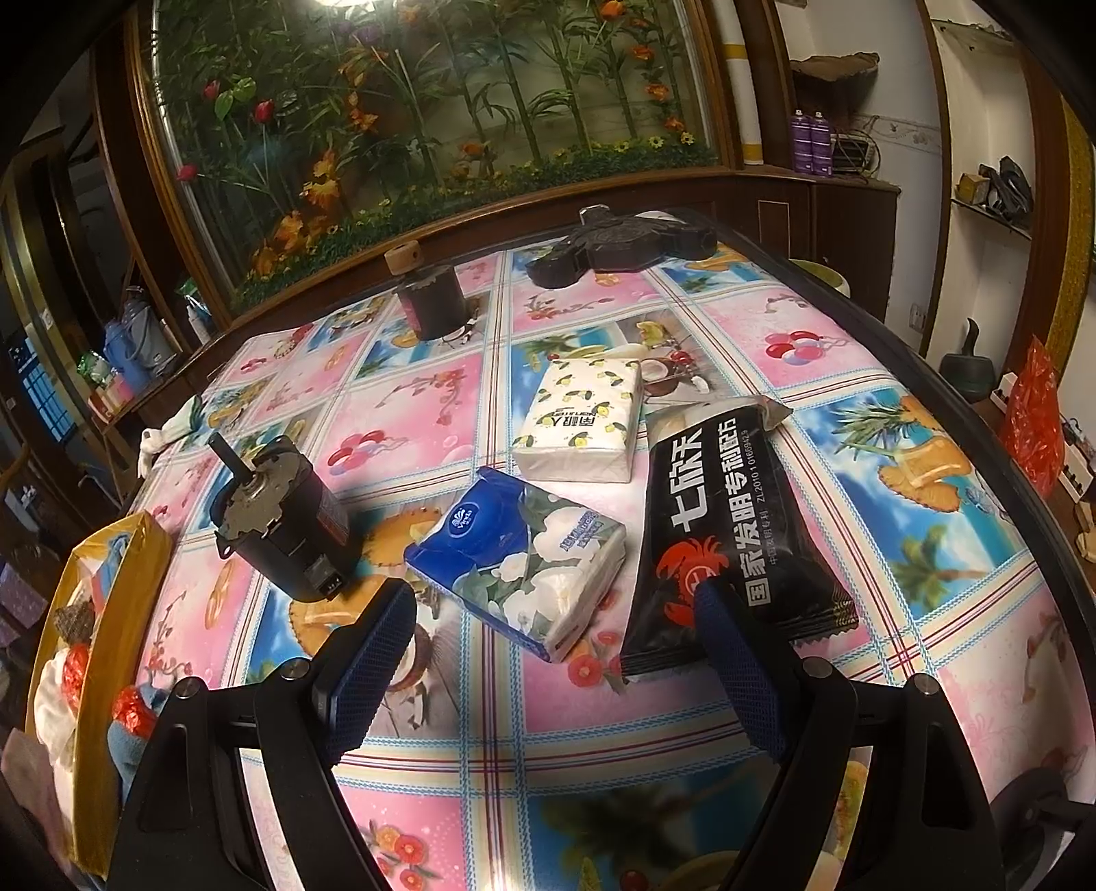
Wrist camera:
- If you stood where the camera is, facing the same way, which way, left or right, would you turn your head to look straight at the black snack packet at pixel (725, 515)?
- right
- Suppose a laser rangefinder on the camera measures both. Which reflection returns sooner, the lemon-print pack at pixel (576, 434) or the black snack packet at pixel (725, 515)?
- the black snack packet
